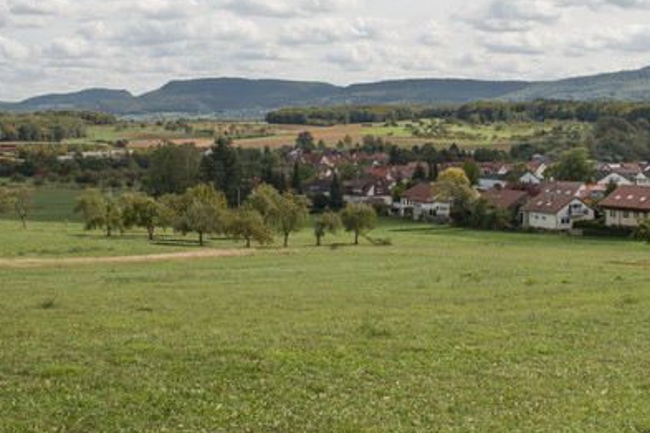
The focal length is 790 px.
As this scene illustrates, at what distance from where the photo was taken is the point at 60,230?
78.4 m

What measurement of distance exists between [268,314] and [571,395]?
1203cm

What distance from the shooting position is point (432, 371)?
13.9 meters

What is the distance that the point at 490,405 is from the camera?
1159 cm

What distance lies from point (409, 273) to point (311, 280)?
5.72m

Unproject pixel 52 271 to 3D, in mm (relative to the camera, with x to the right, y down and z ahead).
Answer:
(-13534, 2726, 42783)

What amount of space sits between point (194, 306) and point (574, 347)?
12998 millimetres

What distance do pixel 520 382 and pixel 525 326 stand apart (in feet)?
20.1

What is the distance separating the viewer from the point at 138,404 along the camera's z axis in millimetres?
11490

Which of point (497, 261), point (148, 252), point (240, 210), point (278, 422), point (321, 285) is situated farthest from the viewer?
point (240, 210)

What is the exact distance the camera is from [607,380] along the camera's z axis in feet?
43.0

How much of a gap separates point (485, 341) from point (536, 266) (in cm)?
2741

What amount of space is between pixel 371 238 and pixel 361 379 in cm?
6017

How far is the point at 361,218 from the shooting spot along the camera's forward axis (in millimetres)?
71769

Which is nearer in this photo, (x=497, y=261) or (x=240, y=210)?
(x=497, y=261)

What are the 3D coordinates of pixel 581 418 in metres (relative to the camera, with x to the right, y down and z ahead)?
(3.57, 2.80, 10.70)

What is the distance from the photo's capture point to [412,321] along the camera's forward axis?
20.1m

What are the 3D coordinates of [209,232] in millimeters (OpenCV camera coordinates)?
(-10053, 1323, 74108)

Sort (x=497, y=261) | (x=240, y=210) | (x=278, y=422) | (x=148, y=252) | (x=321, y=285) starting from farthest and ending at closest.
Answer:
(x=240, y=210), (x=148, y=252), (x=497, y=261), (x=321, y=285), (x=278, y=422)

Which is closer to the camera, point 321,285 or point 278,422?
point 278,422

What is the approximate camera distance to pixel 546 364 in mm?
14465

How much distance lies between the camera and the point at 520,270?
40.8 m

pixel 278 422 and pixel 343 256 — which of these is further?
pixel 343 256
